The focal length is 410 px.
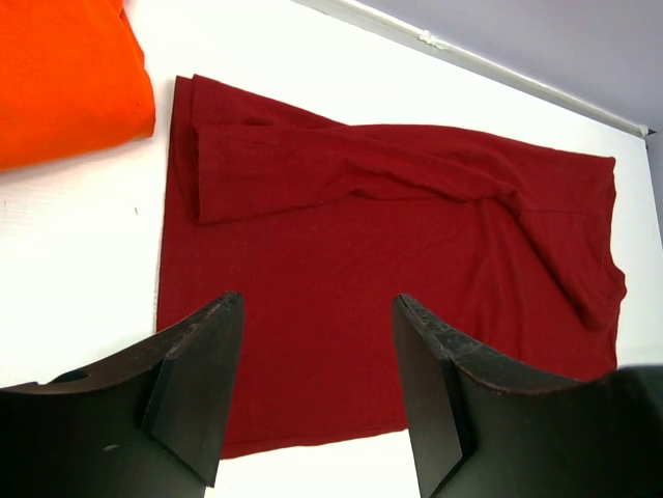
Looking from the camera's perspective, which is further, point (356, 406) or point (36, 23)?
point (356, 406)

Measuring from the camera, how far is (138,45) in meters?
0.310

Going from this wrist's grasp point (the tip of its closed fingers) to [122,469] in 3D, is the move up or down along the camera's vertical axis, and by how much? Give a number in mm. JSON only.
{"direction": "down", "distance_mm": 20}

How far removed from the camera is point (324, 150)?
0.384 meters

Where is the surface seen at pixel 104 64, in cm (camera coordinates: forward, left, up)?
(26.8, 15.4, 12.7)

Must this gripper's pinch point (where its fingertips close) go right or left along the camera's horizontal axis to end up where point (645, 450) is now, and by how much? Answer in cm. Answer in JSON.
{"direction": "right", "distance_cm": 3.2}

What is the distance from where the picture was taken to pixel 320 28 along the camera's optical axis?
0.430 meters

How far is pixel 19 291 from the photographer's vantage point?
27.1cm

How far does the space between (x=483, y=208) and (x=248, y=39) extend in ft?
1.042

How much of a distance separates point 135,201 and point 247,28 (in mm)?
204

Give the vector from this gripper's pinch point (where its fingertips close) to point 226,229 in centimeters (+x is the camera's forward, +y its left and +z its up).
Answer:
(19.4, 8.6, 3.7)

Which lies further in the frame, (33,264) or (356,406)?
(356,406)

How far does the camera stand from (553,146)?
590 mm

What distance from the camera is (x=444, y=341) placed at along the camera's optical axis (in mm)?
94

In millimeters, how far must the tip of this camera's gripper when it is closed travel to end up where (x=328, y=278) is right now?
233

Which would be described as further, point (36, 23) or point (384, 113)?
point (384, 113)

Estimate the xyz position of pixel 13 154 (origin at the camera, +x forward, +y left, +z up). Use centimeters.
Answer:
(25.6, 20.5, 6.4)

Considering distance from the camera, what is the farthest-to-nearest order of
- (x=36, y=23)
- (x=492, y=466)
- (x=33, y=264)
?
(x=33, y=264) > (x=36, y=23) > (x=492, y=466)

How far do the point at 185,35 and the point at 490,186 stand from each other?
35.7 centimetres

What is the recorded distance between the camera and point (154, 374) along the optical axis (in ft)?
0.255

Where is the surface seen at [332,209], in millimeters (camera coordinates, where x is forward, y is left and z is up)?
(395, 2, 44)

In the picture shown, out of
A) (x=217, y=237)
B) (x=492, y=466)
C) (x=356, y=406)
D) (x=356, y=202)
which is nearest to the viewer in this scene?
(x=492, y=466)

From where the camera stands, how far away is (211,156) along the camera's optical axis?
331 millimetres

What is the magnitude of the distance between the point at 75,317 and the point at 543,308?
50.4cm

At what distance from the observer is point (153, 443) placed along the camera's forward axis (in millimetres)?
75

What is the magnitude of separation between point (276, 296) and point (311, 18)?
29.7 centimetres

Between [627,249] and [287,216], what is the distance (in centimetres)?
57.2
